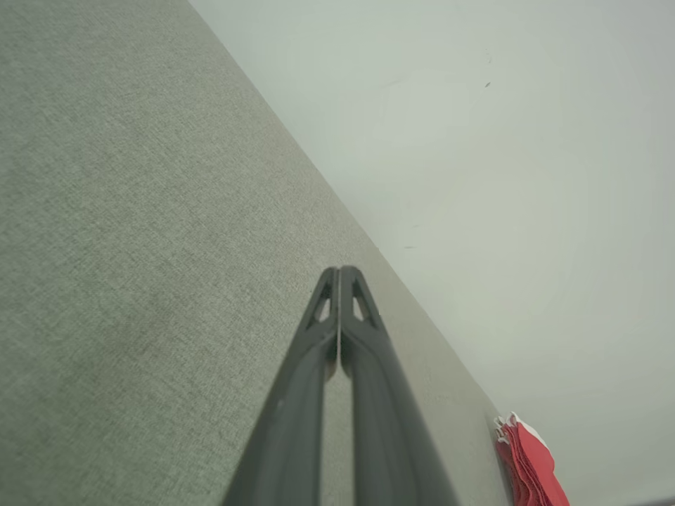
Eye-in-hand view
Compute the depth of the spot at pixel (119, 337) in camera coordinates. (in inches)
6
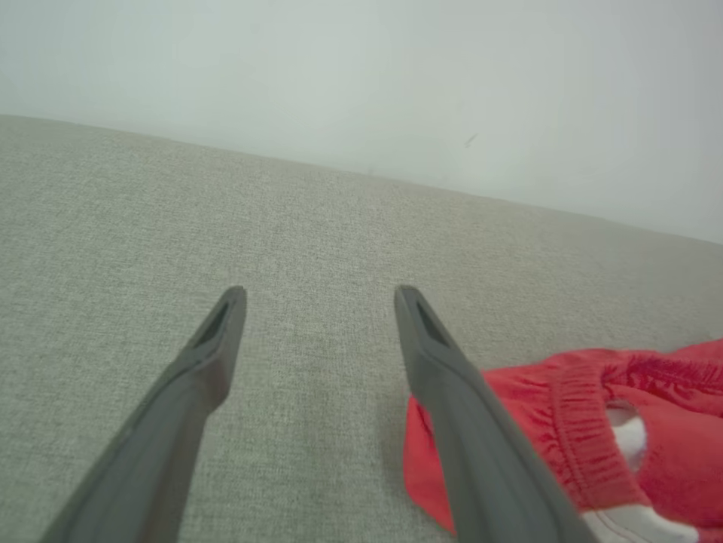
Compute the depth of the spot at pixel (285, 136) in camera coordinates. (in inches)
19
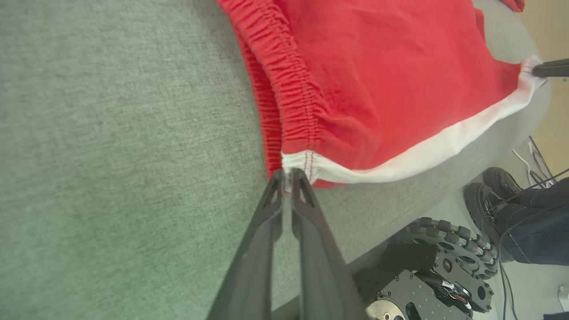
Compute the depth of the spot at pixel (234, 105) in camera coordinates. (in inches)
4
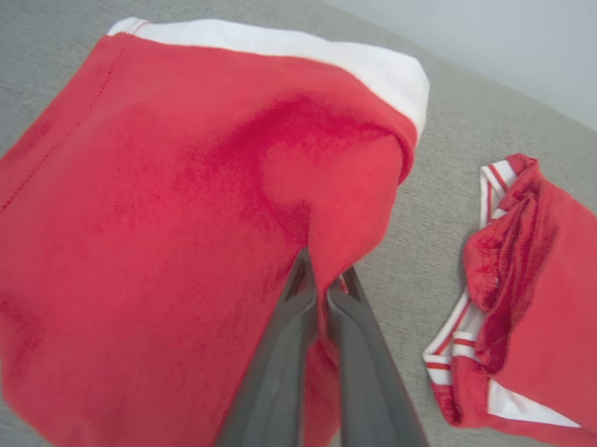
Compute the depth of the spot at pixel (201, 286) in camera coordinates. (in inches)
6
